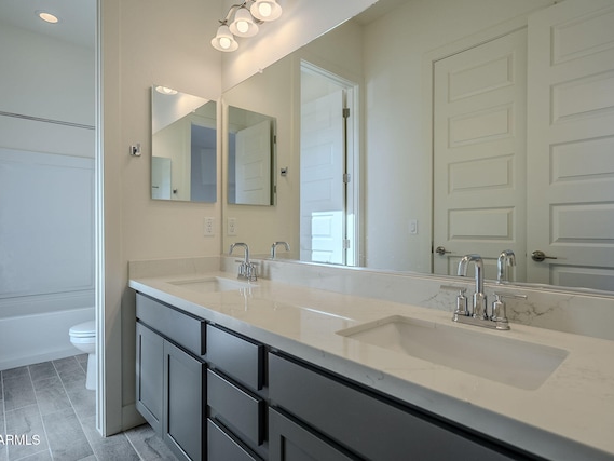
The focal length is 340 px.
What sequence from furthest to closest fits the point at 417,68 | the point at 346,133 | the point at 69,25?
1. the point at 69,25
2. the point at 346,133
3. the point at 417,68

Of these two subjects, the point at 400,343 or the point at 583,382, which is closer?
the point at 583,382

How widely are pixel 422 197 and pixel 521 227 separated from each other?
0.34 meters

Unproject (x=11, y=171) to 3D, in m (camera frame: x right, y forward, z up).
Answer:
(-2.60, 2.98, 0.52)

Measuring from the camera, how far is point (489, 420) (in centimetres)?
50

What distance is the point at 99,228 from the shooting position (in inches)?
69.9

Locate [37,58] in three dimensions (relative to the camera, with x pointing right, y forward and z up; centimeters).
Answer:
(-240, 301, 153)

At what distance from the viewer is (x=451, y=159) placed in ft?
3.83

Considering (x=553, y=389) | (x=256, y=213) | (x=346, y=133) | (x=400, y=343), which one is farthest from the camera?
(x=256, y=213)

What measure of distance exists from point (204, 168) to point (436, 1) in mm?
1497

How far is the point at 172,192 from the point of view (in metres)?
1.98

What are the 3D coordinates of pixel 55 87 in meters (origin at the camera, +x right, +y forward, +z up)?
(-2.32, 3.12, 1.31)

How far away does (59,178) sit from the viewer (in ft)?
10.6

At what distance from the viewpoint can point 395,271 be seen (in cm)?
129

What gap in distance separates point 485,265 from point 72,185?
3656mm

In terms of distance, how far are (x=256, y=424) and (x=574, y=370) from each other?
0.78 metres

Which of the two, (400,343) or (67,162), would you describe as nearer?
(400,343)

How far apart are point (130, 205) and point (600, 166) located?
6.44 feet

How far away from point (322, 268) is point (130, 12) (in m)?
1.71

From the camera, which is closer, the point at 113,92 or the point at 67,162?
the point at 113,92

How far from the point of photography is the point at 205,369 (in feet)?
3.95

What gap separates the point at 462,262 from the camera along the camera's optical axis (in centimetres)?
96

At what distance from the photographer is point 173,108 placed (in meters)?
1.98
